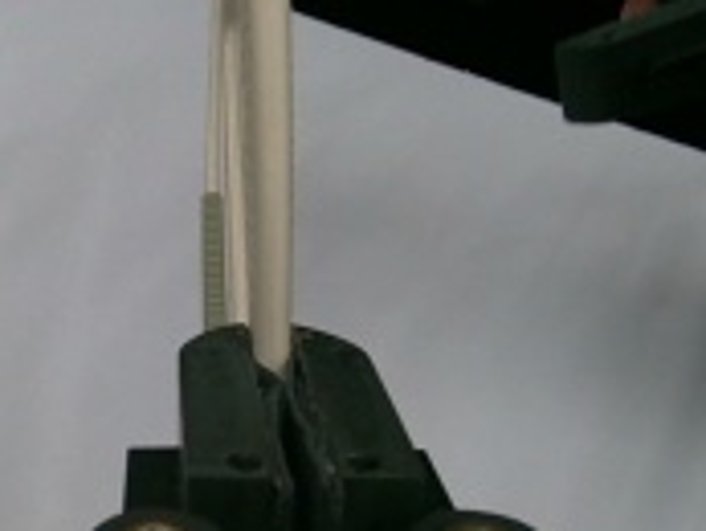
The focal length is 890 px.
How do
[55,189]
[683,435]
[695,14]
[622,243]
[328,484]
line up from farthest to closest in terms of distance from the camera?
1. [622,243]
2. [55,189]
3. [683,435]
4. [695,14]
5. [328,484]

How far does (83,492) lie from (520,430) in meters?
0.16

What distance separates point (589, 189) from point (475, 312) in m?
0.12

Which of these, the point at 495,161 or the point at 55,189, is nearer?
the point at 55,189

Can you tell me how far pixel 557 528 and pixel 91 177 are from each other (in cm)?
24.8

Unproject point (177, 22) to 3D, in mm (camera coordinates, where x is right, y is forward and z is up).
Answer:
(-107, 539, 147)

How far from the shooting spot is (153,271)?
36.0 cm

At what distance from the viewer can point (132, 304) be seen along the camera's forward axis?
34.4 centimetres

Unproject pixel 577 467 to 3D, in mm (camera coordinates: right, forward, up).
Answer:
(77, 324, -71)

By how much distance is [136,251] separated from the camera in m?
0.37

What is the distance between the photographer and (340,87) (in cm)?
50.9

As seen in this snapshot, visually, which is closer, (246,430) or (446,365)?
(246,430)

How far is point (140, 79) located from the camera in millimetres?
481

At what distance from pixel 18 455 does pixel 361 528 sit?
230 mm

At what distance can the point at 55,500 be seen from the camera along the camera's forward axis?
266 millimetres

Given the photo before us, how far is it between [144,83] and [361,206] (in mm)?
147

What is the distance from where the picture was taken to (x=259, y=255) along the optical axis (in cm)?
9.7

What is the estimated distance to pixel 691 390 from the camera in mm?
368

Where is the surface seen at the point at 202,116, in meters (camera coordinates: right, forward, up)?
(-0.079, 0.461, 0.077)

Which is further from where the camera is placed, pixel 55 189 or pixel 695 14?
pixel 55 189

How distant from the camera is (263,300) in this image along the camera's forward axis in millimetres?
98

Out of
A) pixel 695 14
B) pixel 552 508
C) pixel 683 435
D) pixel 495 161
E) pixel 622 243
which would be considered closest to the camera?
pixel 695 14

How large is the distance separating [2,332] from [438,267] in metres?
0.19
